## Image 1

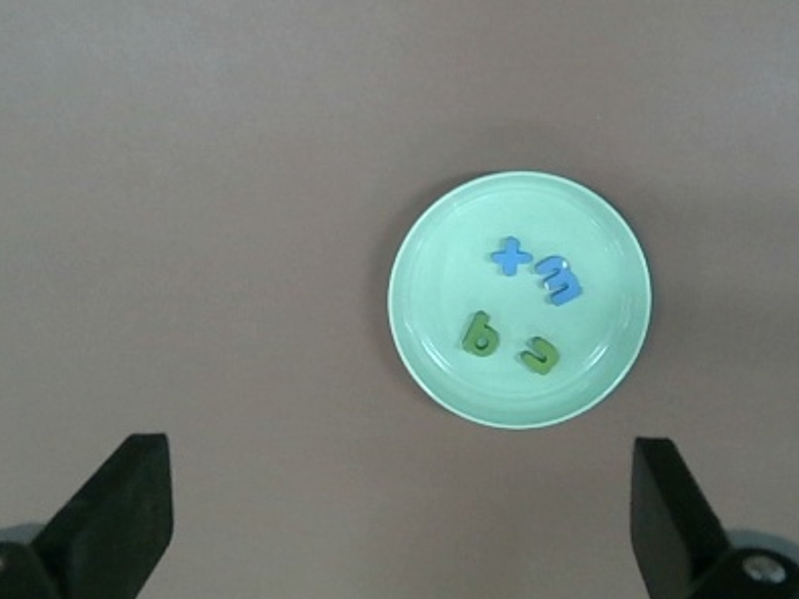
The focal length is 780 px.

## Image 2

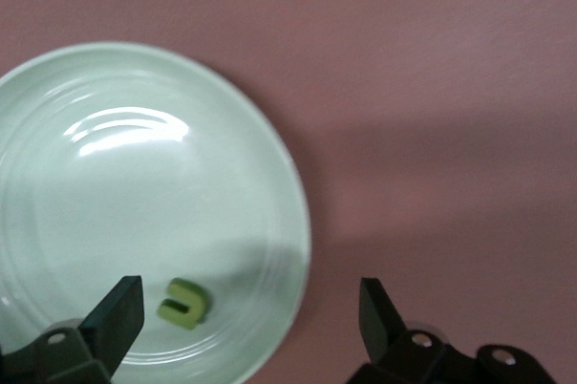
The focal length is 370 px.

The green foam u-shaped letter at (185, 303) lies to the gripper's left.
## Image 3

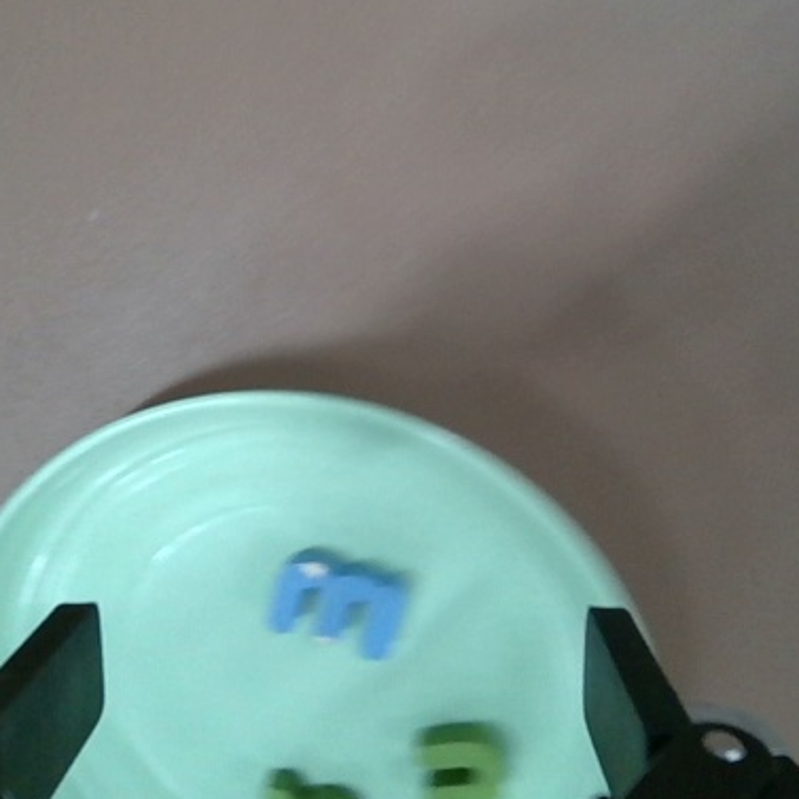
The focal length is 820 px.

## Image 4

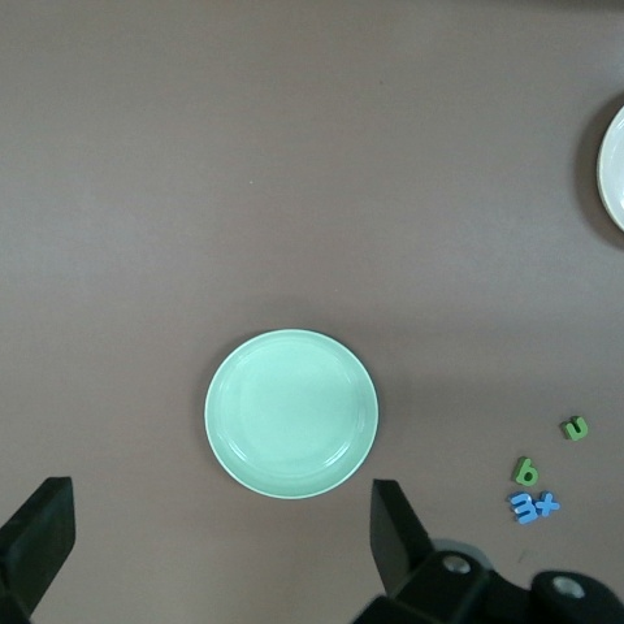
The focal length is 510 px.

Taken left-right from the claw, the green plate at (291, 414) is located 0.055 meters right.
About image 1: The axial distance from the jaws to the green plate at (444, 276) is 0.446 meters.
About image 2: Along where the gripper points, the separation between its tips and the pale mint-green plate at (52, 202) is 0.052 meters.
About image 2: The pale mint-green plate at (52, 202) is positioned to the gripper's left.
